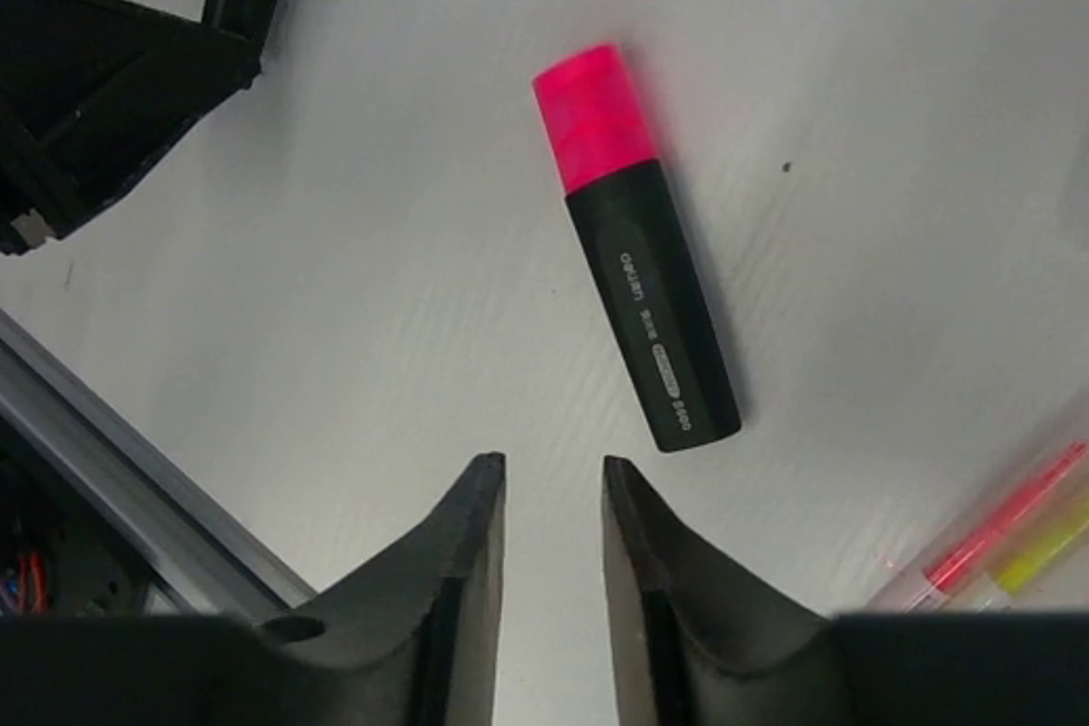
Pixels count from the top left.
How wide should I open the fingers to get around the bright pink pen cap?
Answer: 2.4 cm
What is the depth value of the bright pink pen cap?
Answer: 20.8 cm
